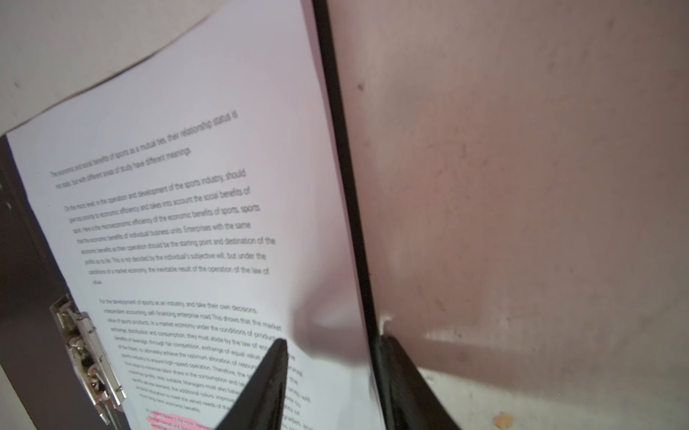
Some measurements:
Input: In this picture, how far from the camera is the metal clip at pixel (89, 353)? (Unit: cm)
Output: 17.5 centimeters or so.
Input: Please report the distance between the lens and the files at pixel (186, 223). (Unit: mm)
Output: Looks like 107 millimeters.
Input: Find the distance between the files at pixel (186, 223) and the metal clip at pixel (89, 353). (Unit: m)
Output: The distance is about 0.160 meters.
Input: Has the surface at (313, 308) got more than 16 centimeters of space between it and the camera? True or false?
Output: false
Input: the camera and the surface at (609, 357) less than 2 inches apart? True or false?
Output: false
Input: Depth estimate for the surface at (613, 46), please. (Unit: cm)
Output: 5.5 centimeters from the camera.
